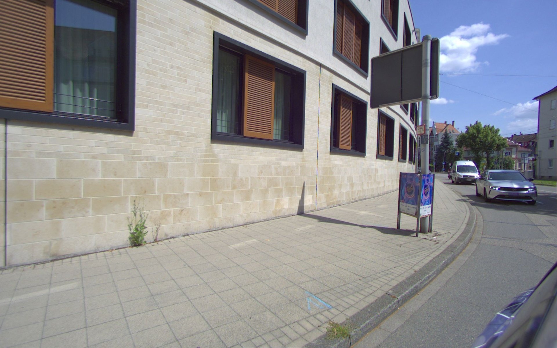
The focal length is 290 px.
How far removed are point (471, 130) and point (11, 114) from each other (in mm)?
78383

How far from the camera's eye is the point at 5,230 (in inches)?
142

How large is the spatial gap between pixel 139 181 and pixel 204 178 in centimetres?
123

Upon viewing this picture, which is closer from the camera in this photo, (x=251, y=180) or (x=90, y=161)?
(x=90, y=161)

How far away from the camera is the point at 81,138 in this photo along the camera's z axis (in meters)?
4.16

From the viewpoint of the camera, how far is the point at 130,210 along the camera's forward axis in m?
4.66

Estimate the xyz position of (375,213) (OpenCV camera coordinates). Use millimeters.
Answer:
(2927, 1179, 8336)

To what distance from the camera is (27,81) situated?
12.6 ft

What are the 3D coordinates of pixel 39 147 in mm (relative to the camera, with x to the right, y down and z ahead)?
(-3113, -294, 3811)

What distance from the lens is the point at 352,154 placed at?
33.9 feet

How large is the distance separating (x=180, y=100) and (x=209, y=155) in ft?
3.72

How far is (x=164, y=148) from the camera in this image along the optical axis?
16.6 feet

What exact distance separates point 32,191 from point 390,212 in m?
8.10

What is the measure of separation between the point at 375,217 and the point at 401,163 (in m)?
10.2

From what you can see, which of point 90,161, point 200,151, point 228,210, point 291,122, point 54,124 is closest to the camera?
point 54,124

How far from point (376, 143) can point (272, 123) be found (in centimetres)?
676

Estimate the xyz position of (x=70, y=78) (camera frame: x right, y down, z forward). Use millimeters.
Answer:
(-3198, -1387, 4512)

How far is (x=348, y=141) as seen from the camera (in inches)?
415

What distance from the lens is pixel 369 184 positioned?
38.8ft

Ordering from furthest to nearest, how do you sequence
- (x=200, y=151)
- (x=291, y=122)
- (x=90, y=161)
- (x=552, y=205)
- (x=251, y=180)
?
1. (x=552, y=205)
2. (x=291, y=122)
3. (x=251, y=180)
4. (x=200, y=151)
5. (x=90, y=161)

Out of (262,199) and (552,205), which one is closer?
(262,199)

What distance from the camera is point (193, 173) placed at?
5457mm

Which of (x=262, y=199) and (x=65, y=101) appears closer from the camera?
(x=65, y=101)
